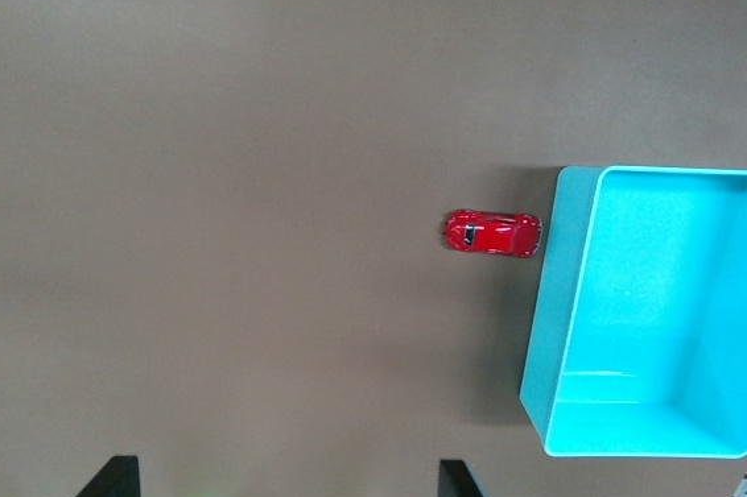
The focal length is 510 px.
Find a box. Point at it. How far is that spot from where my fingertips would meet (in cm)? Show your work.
Where the fingertips would meet: pixel (294, 469), depth ≈ 16.4 cm
Box: pixel (636, 311), depth ≈ 62.8 cm
Forward = object depth - fingertip depth = 62.8 - 16.4 = 46.4 cm
Right of the fingertips ≈ 39.4 cm
Down from the fingertips ≈ -2.6 cm
Total distance = √(forward² + right² + down²) = √(46.4² + 39.4² + (-2.6)²) = 60.9 cm
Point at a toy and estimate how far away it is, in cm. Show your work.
Pixel: (492, 233)
Edge pixels: (443, 230), (539, 237)
Span in pixels = √((539 - 443)² + (237 - 230)²) = 96 px
Real span ≈ 10.9 cm
Distance from the camera = focal length × real span / span in pixels = 510 × 10.9 / 96 = 57.9 cm
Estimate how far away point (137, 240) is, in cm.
58.2
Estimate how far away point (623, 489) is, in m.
0.72
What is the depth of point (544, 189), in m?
0.58
